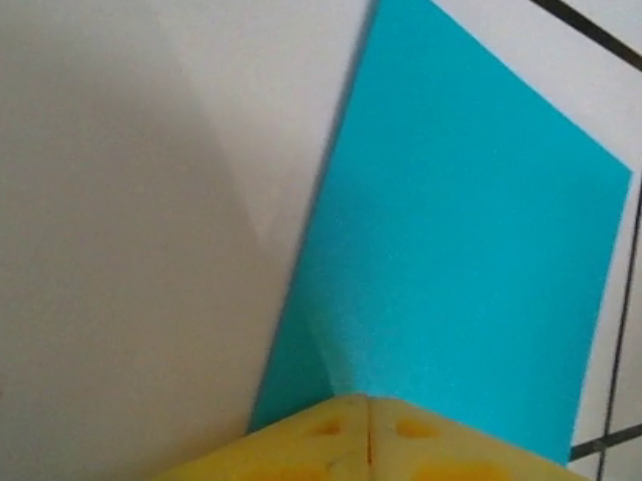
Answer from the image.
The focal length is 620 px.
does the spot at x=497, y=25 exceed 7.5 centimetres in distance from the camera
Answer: Yes
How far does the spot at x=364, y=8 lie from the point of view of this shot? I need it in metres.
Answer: 0.090 metres
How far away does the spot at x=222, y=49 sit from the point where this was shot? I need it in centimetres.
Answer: 7.6 centimetres
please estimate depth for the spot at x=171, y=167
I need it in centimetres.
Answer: 7.4 centimetres
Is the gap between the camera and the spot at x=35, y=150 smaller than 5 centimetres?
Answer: No
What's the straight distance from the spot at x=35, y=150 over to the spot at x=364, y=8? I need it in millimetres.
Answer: 51 millimetres
